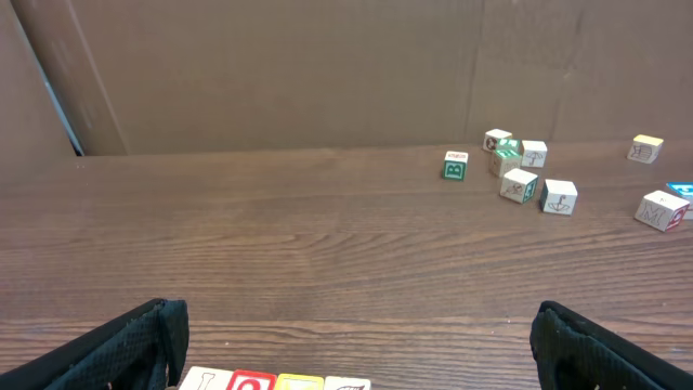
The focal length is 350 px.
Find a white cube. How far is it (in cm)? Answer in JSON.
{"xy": [559, 193], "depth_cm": 39.6}
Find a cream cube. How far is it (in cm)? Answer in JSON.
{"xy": [663, 207], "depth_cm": 36.6}
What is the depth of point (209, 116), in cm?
61.9
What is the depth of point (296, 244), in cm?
38.8
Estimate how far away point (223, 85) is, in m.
0.59
